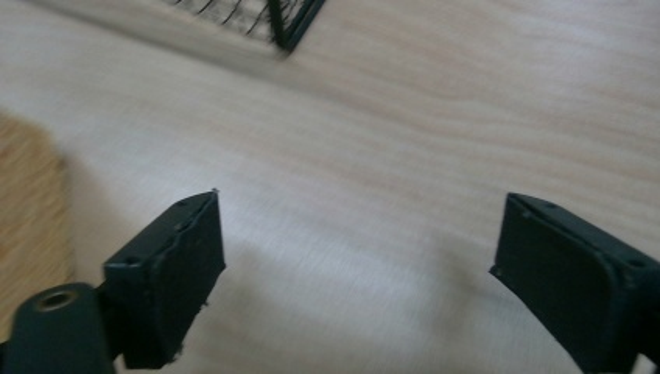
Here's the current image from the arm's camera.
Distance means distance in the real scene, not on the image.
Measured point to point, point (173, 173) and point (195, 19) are 80 mm apart.
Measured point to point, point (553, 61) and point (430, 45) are 56 mm apart.
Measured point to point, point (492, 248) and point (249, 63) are 123 mm apart.
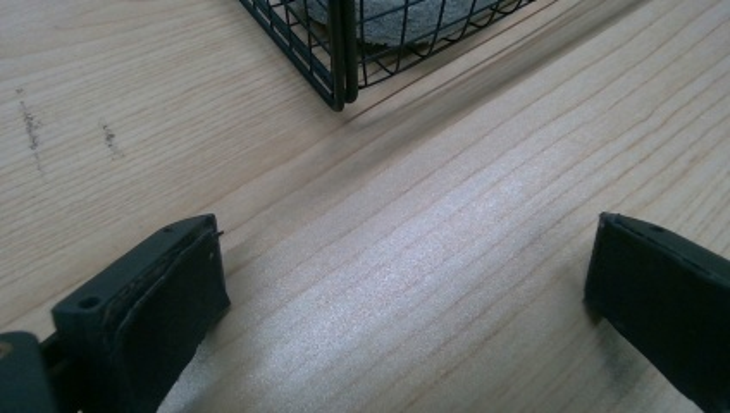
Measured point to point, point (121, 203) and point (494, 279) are 112 mm apart.
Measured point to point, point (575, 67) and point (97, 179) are 168 mm apart.
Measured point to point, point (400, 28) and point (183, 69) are 81 mm apart.
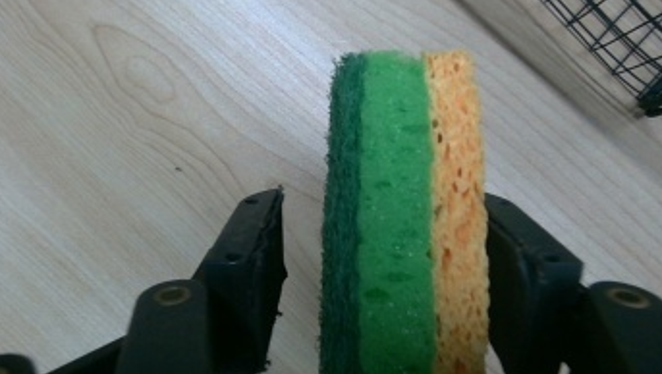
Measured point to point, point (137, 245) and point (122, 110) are 56 mm apart.
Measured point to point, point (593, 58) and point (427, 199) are 145 mm apart.
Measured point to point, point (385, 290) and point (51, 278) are 162 mm apart.
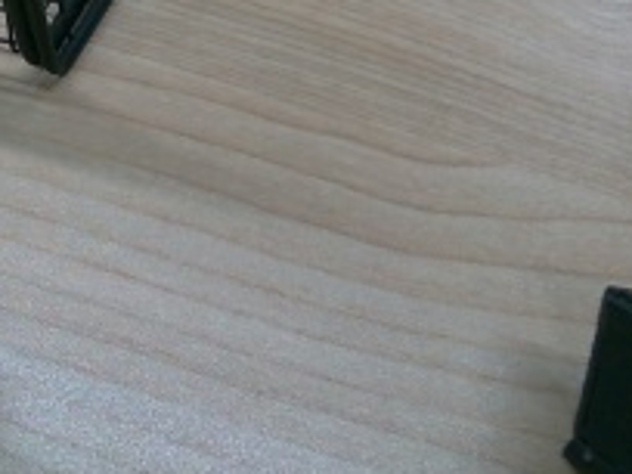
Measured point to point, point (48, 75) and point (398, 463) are 91 mm apart.
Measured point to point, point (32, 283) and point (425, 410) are 63 mm apart.
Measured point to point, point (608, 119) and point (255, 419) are 86 mm apart.
